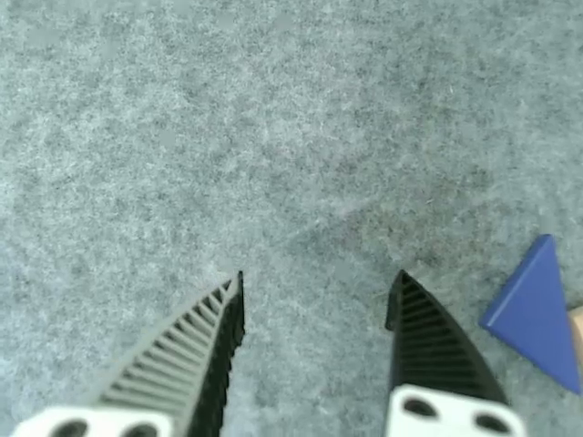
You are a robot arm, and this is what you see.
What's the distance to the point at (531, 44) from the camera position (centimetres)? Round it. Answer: 15 centimetres.
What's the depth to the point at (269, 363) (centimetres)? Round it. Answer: 16 centimetres.
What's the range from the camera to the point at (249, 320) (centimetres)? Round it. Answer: 16 centimetres.
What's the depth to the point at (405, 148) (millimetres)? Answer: 153 millimetres.
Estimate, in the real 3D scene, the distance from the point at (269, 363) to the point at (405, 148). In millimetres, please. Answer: 95 millimetres.
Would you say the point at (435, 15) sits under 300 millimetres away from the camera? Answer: Yes.
